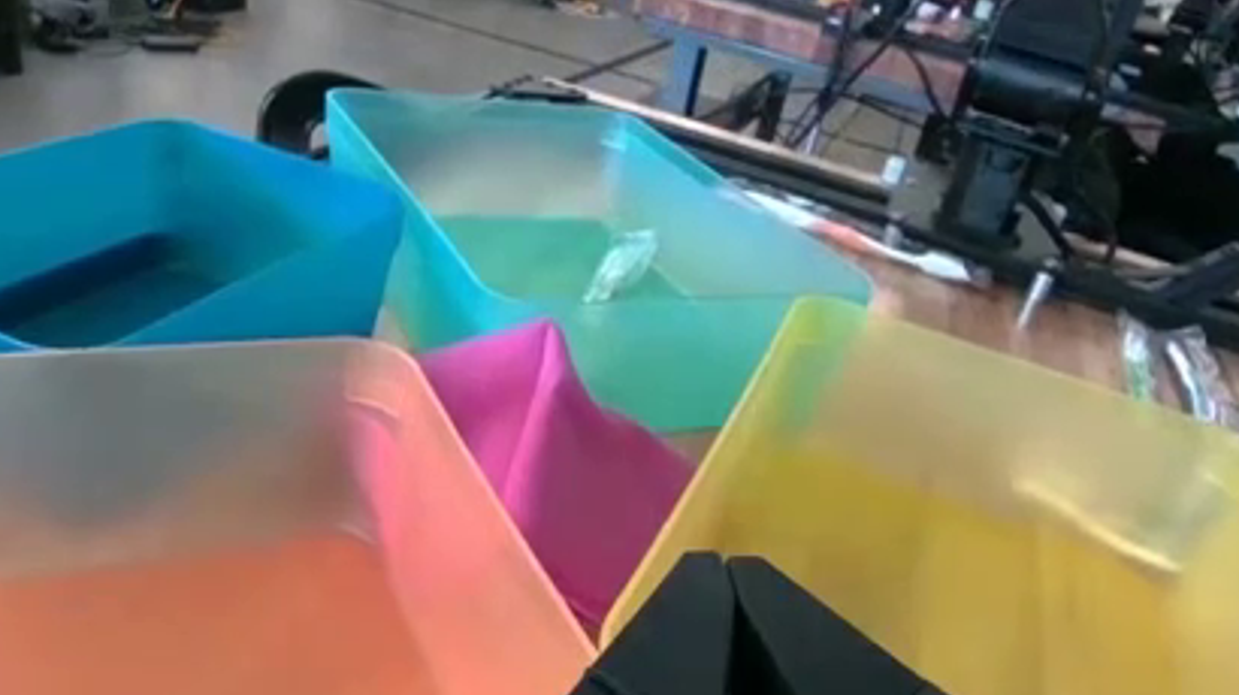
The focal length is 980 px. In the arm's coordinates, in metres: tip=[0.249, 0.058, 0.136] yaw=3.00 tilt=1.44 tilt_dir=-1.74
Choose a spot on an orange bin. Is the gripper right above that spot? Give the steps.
Orange bin: pixel (77, 572)
Going straight down, the gripper lands: below the image
Error right in the image ≈ -0.160 m
Error up in the image ≈ 0.169 m
Image right, in the arm's axes = (cos(yaw), sin(yaw)) = (cos(3.00), sin(3.00)) = (-0.990, 0.141)
Image up, in the arm's axes = (-sin(yaw), cos(yaw)) = (-0.141, -0.990)
Move = error right · image right + error up · image up = -0.160 · (-0.990, 0.141) + 0.169 · (-0.141, -0.990) = (0.135, -0.190) m
New position = tip + move = (0.249, 0.058) + (0.135, -0.190) = (0.384, -0.132) m
Distance to move = √(0.135² + (-0.190)²) = 0.233 m
Lined up (within 0.02 m)? 0.233 ≥ 0.02, so no
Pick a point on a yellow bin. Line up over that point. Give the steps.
Yellow bin: pixel (1044, 530)
Going straight down, the gripper lands: below the image
Error right in the image ≈ 0.220 m
Error up in the image ≈ 0.306 m
Image right, in the arm's axes = (cos(yaw), sin(yaw)) = (cos(3.00), sin(3.00)) = (-0.990, 0.141)
Image up, in the arm's axes = (-sin(yaw), cos(yaw)) = (-0.141, -0.990)
Move = error right · image right + error up · image up = 0.220 · (-0.990, 0.141) + 0.306 · (-0.141, -0.990) = (-0.261, -0.272) m
New position = tip + move = (0.249, 0.058) + (-0.261, -0.272) = (-0.012, -0.214) m
Distance to move = √((-0.261)² + (-0.272)²) = 0.377 m
Lined up already (within 0.02 m)? 0.377 ≥ 0.02, so no
